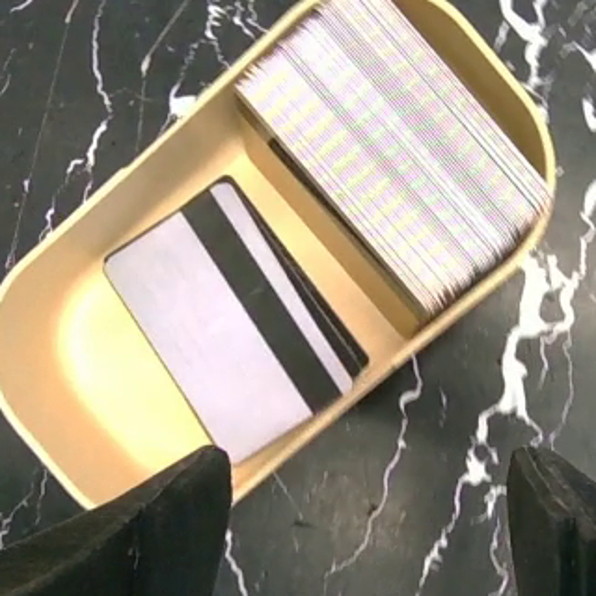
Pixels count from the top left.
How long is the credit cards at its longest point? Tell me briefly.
Physically, the credit cards are about 87 mm in length.
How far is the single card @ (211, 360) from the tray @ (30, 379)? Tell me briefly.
Straight-line distance, the single card to the tray: 60 mm.
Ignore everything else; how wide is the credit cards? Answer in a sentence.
A grasp on the credit cards requires a jaw opening of about 49 mm.
